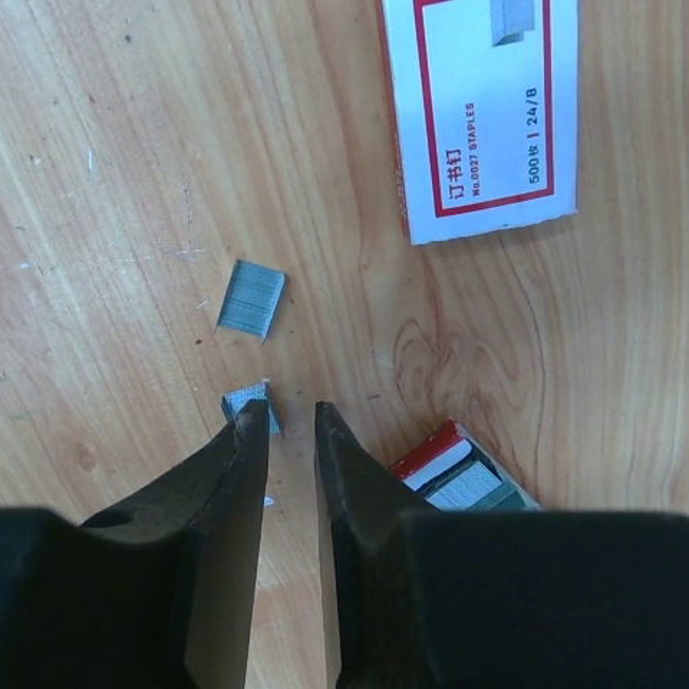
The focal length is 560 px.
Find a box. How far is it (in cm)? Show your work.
Pixel: (483, 71)
Endpoints: (394, 122), (576, 122)
Size in pixels = 576 - 394 = 182 px
Physical size ~ 3.9 cm
Depth = focal length * physical size / size in pixels = 560 * 3.9 / 182 = 12.0 cm
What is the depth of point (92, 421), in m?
0.154
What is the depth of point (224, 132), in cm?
12.5
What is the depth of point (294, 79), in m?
0.122
